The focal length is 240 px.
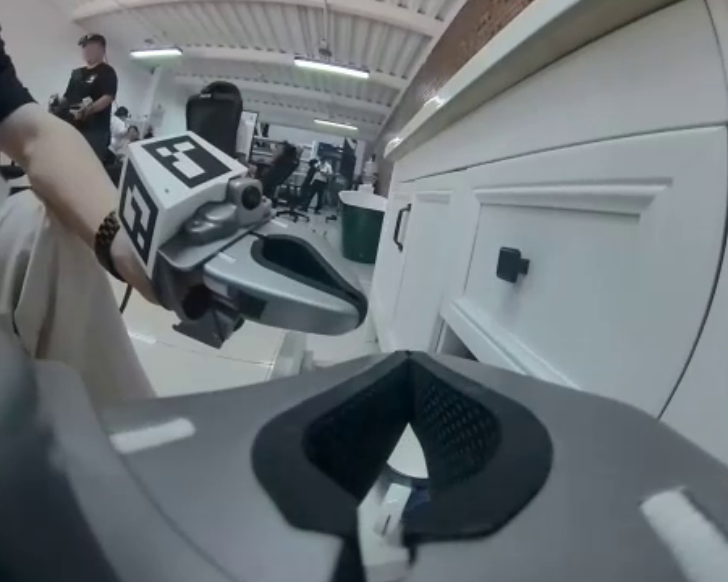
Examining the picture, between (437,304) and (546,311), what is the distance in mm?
217

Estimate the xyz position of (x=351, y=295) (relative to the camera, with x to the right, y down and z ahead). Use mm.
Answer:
(-8, 3, 166)

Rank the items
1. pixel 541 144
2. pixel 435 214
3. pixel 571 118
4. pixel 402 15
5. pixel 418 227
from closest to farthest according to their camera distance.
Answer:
pixel 571 118 → pixel 541 144 → pixel 435 214 → pixel 418 227 → pixel 402 15

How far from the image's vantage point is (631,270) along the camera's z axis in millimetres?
90

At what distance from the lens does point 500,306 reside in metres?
0.225

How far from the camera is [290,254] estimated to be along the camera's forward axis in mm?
188

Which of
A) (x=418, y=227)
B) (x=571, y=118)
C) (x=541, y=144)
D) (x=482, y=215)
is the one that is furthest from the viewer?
(x=418, y=227)

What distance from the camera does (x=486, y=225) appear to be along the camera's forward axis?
0.818 ft

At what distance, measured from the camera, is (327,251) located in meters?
0.189

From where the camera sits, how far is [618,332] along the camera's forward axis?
100 millimetres

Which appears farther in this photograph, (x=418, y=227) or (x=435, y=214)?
(x=418, y=227)

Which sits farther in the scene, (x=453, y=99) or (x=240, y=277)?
(x=453, y=99)

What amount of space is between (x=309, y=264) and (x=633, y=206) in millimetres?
222

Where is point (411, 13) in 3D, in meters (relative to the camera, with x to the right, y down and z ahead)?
(0.381, -3.086, 1.631)

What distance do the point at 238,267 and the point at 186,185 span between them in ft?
0.208

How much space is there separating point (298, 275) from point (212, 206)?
3.05 inches

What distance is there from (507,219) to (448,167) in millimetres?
197

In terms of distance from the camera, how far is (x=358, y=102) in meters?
3.652

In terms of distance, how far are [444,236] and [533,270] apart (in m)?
0.201

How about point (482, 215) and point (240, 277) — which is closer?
point (240, 277)

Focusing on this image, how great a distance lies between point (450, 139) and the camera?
0.351 metres

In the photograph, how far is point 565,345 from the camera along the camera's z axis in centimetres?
14.4

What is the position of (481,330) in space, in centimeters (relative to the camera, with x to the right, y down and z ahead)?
(12.5, 4.7, 25.0)
